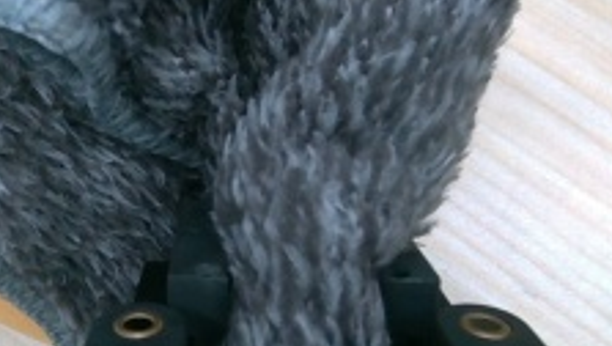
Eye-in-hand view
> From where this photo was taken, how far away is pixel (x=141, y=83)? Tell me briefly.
It's 8.9 centimetres away.
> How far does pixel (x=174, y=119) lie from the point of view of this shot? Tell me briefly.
9.3 centimetres or so.
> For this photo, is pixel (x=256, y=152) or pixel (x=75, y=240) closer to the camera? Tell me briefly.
Pixel (x=256, y=152) sits closer.
